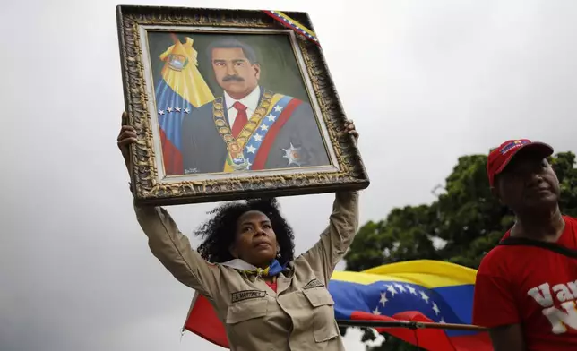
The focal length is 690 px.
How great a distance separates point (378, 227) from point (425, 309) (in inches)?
475

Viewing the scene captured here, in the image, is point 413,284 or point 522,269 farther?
point 413,284

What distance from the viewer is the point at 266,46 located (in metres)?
4.43

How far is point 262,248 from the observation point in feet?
12.9

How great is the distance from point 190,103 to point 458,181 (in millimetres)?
13655

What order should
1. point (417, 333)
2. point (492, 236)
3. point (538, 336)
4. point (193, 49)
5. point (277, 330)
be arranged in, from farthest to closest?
point (492, 236) → point (417, 333) → point (193, 49) → point (277, 330) → point (538, 336)

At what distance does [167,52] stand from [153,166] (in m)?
0.91

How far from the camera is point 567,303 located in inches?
106

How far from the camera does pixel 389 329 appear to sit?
6.27 m

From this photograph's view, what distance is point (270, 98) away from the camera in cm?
421

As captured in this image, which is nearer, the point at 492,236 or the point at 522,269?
the point at 522,269

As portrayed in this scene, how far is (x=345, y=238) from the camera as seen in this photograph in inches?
165

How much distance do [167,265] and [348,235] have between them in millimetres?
1150

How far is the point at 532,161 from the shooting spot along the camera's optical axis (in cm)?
286

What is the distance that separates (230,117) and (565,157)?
518 inches

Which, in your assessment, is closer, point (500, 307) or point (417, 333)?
point (500, 307)

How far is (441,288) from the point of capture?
7203 mm

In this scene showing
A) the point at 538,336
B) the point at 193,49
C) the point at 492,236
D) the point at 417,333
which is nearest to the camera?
the point at 538,336

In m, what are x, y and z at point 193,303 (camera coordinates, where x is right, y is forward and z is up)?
(-0.67, 4.81, -0.89)

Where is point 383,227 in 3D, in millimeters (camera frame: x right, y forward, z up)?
(2618, 18906, -1438)

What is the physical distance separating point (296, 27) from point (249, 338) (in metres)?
2.09

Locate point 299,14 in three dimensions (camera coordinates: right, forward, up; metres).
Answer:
(0.08, 4.65, 1.09)

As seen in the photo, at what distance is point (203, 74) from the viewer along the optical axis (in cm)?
418
